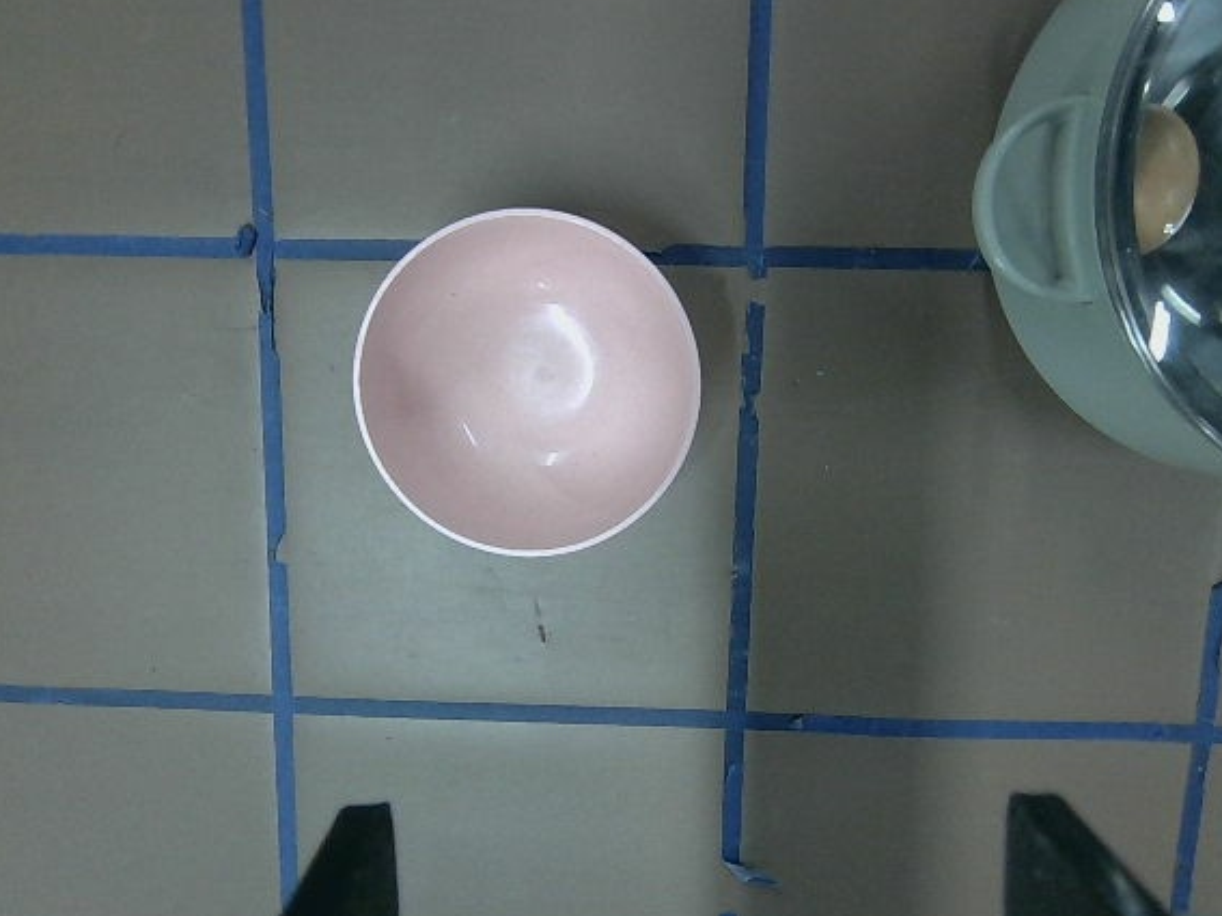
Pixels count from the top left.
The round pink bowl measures 14.8 centimetres across.
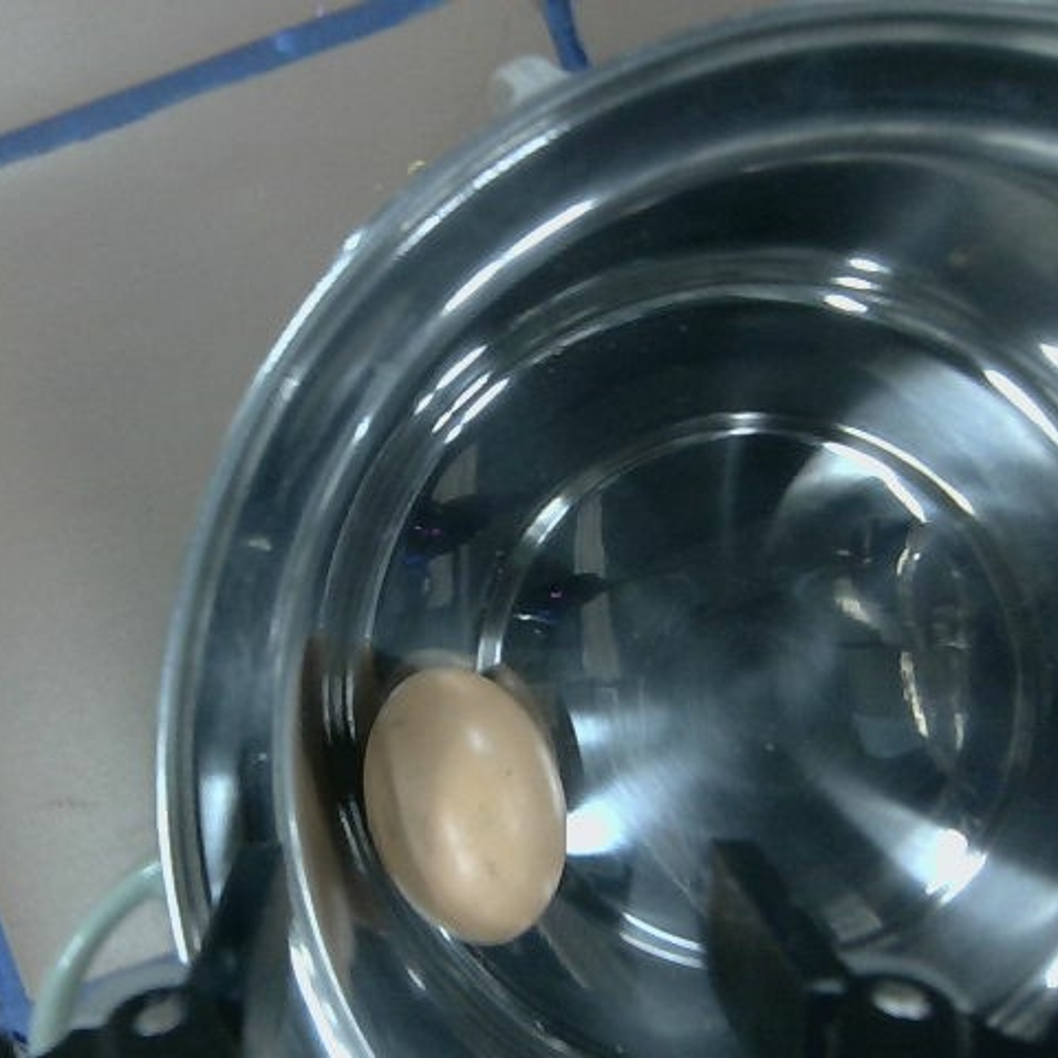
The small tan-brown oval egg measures 4.3 centimetres across.
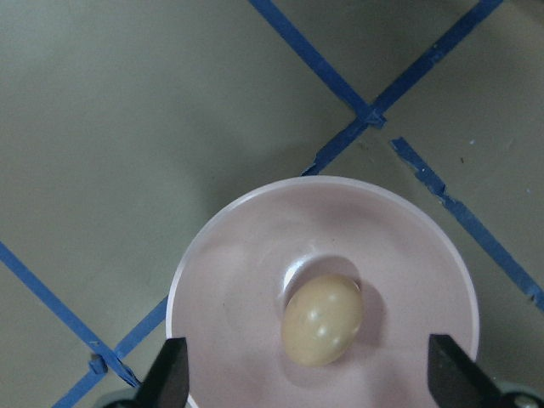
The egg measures 4.6 centimetres across.
